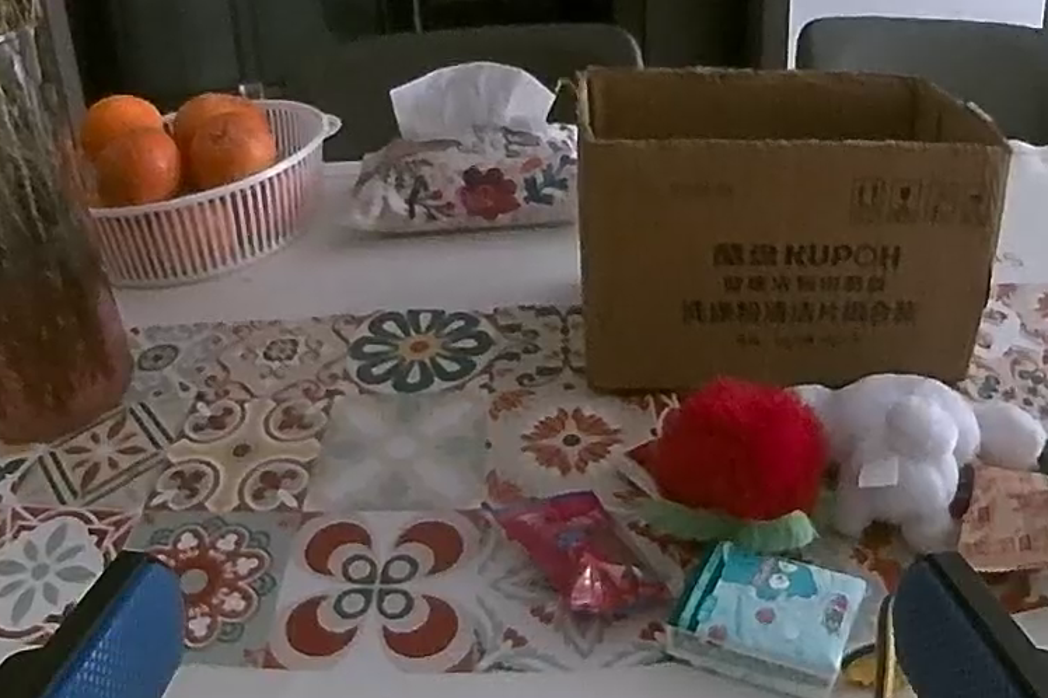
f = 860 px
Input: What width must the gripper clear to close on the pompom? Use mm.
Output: 78
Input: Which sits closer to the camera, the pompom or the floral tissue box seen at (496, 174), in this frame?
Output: pompom
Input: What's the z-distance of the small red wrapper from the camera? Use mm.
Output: 364
